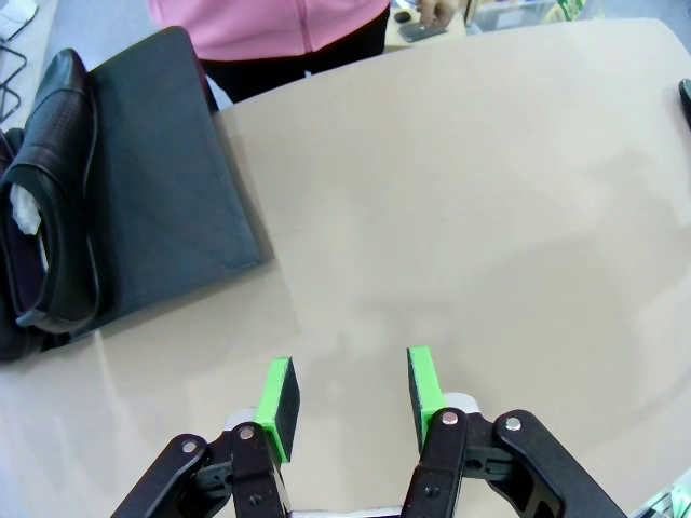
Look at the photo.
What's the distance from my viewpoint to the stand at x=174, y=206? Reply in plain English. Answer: Maybe 31.0 cm.
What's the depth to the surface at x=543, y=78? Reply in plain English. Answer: Somewhere near 39.7 cm.
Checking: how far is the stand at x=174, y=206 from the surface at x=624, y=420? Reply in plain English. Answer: Approximately 48.4 cm.
